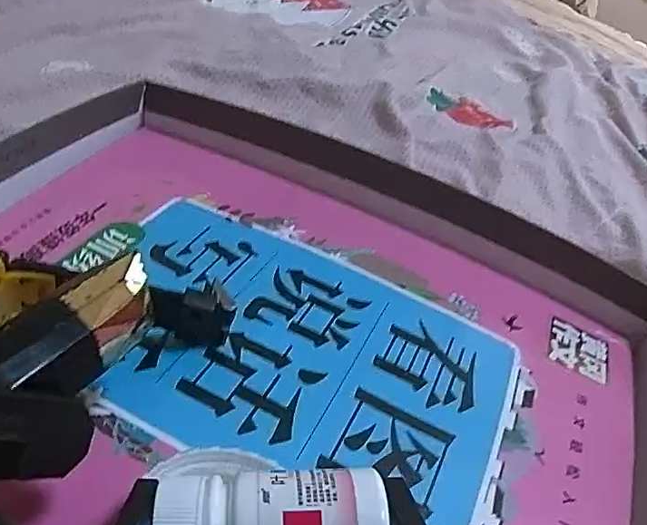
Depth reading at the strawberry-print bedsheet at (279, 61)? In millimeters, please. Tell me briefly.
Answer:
The estimated depth of the strawberry-print bedsheet at (279, 61) from the camera is 424 millimeters.
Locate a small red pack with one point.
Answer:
I can't find the small red pack in this picture.
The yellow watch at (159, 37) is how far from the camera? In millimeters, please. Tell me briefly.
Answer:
This photo doesn't show any yellow watch.
